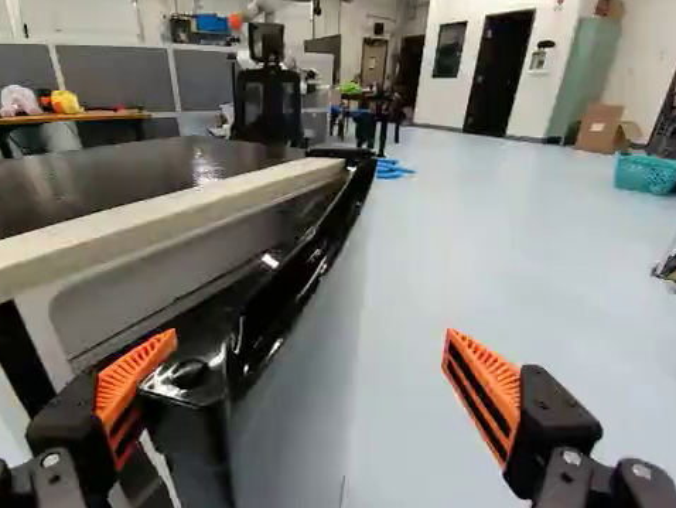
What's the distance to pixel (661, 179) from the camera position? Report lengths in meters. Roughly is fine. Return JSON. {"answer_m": 3.5}
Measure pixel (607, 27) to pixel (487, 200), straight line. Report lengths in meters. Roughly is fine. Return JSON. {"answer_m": 4.2}
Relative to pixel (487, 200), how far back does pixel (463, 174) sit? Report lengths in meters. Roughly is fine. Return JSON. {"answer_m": 0.9}
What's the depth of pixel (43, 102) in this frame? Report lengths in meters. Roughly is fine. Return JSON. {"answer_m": 2.1}
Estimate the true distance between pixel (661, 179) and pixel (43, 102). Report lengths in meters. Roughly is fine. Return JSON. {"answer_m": 5.3}
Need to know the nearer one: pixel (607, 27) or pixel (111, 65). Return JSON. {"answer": "pixel (111, 65)"}
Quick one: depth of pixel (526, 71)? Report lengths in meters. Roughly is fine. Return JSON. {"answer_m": 5.9}
